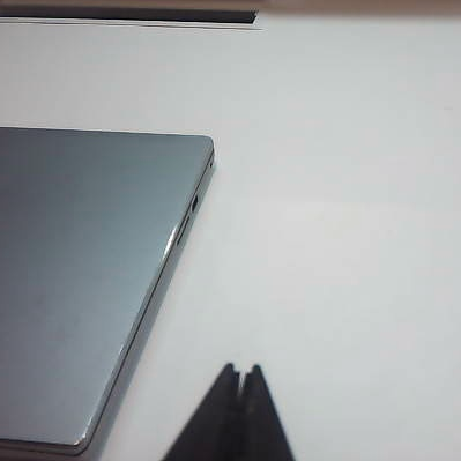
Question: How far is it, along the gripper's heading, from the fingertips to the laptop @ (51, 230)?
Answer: Approx. 17.4 cm.

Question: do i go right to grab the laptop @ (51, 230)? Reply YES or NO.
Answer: NO.

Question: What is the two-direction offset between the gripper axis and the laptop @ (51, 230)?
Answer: Left 13.1 cm and down 9.7 cm.

